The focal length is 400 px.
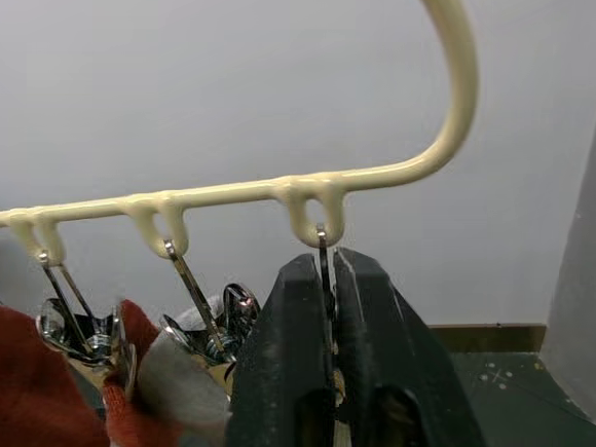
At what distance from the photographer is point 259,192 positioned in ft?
0.367

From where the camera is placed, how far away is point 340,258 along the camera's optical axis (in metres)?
0.094

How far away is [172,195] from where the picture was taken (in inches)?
4.70

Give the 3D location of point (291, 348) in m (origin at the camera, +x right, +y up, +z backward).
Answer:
(-0.001, -0.020, -0.066)

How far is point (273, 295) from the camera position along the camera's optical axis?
0.081 meters

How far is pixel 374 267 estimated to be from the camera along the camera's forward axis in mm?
87

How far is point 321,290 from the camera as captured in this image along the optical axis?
81mm

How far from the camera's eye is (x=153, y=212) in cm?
12.3

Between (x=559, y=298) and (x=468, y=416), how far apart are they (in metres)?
0.999

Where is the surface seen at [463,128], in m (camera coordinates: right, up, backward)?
(0.038, 0.022, -0.092)

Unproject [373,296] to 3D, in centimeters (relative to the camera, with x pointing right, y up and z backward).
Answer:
(1.4, -1.4, -7.6)

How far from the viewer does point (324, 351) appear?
66mm

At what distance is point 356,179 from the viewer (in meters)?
0.104
